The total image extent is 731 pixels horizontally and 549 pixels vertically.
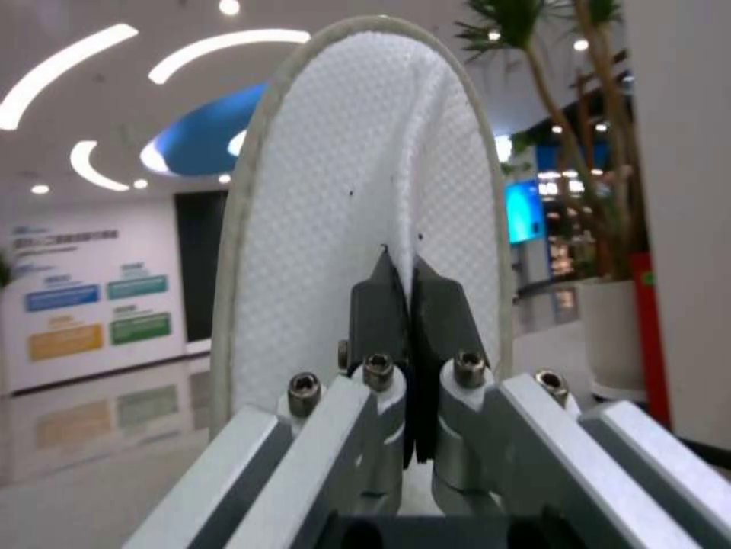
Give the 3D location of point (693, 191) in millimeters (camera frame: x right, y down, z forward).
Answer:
(1111, -210, 1245)

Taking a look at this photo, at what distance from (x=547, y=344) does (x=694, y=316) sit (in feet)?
6.910

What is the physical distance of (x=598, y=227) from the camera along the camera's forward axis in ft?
5.893

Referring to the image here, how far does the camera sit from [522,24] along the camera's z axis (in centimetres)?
198.0

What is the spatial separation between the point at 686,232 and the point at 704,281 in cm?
13.7

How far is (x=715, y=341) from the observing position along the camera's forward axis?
1.216 meters

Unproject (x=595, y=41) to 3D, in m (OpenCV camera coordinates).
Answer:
(0.981, -0.746, 1.572)

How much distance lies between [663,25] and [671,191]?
433mm

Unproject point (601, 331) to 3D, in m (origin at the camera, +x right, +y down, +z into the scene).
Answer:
(1.116, 0.205, 1.737)

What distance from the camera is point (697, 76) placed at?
1209 mm

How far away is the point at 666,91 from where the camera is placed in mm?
1291

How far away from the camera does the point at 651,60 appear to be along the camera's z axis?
132.8 centimetres

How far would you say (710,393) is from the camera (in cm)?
123.6

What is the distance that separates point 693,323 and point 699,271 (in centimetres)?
13.7

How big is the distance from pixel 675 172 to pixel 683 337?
43.7 cm

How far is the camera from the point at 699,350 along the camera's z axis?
125.7cm

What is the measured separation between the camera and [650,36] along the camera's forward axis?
4.333 ft
